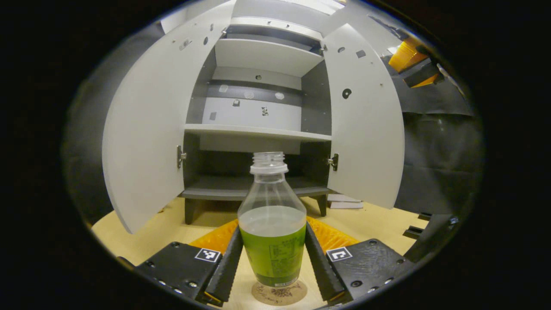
[request] Distance of the desk at (171, 223) from the lens?
[reply] roughly 297 mm
[request] Where along the depth axis is the uncapped bottle at (272, 228), counting from the camera?
[reply] roughly 89 mm
[request] Depth to the surface at (211, 230), please.
[reply] roughly 324 mm
[request] In this photo, does the surface at (308, 160) lie less than 1000 mm from the point the shot was taken from?
[reply] yes
[request] How far away from the viewer does the surface at (317, 244) sit?
[reply] roughly 83 mm
[request] Tell me the distance from the viewpoint to the surface at (228, 239).
[reply] roughly 93 mm
